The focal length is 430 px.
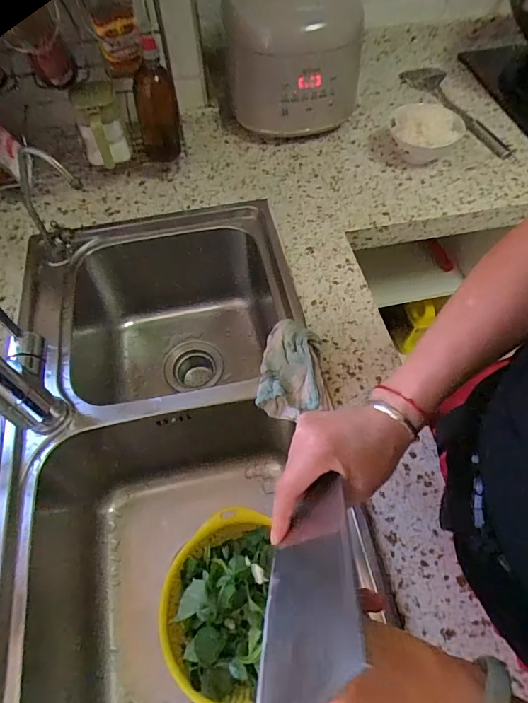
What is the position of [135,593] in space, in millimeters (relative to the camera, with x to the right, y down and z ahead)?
(-187, 352, 630)

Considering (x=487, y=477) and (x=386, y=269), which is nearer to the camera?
(x=487, y=477)

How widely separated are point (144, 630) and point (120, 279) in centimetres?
55.1

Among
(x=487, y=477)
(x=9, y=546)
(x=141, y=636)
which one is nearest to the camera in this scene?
(x=487, y=477)

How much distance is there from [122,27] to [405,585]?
76.2 centimetres

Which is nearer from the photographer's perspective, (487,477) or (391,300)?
(487,477)

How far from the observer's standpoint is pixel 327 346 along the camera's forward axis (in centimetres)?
59.0

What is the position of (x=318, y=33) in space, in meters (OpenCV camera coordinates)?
(0.088, -0.511, 0.695)

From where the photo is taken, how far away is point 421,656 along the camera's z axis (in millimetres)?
247

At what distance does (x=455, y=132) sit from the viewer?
75.8cm

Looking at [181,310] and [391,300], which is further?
[391,300]

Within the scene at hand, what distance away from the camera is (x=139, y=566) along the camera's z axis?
0.647 metres

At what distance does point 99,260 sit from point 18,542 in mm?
441

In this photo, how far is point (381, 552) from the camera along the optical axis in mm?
452

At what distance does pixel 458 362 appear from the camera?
343 millimetres

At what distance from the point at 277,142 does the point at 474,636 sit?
2.628ft

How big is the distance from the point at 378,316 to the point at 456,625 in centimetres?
37.5

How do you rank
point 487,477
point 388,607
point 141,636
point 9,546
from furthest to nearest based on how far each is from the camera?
1. point 141,636
2. point 9,546
3. point 388,607
4. point 487,477

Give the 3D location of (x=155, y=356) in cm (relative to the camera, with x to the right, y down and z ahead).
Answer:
(-21.2, 0.9, 84.5)

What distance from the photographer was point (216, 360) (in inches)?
33.24

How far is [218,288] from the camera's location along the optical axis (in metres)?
0.828

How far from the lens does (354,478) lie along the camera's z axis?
1.068 feet

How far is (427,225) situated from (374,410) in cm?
49.7
